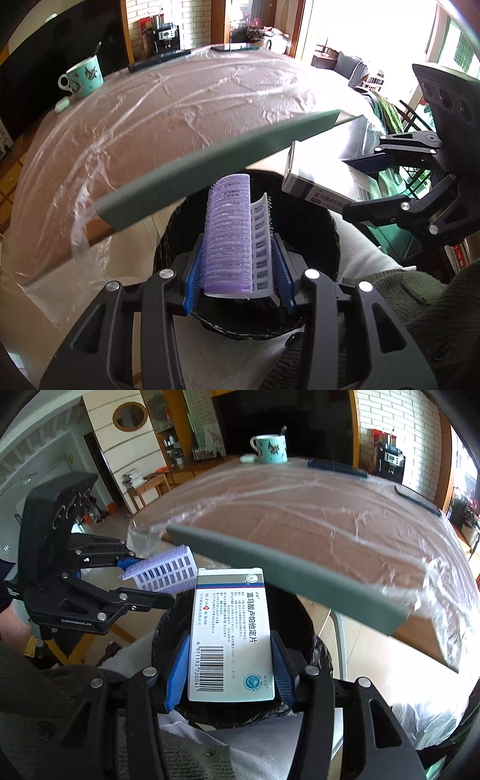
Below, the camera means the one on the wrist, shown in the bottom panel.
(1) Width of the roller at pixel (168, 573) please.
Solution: 0.037 metres
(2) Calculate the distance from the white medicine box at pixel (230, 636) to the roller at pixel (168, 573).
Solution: 0.088 metres
